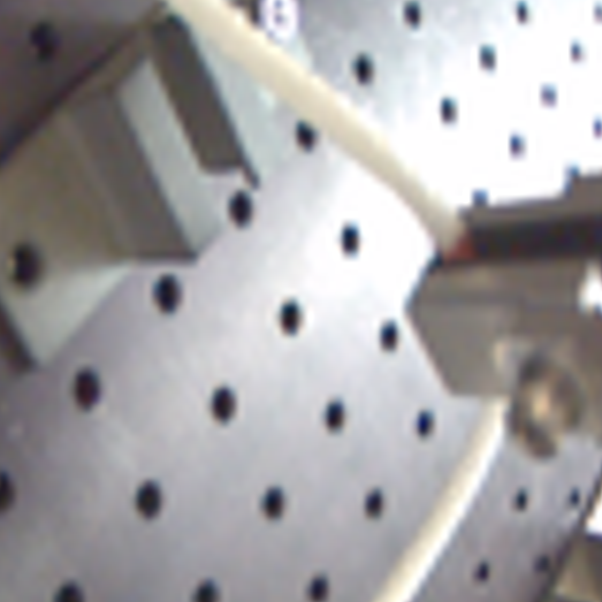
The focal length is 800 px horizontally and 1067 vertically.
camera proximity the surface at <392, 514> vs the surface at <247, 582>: The surface at <247, 582>
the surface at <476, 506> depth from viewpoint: 25.3 centimeters
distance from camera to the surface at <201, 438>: 18.6 centimeters
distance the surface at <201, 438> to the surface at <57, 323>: 4.3 centimeters
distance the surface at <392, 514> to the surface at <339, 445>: 2.8 centimeters
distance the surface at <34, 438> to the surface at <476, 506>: 14.8 centimeters
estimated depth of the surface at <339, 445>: 21.3 centimeters
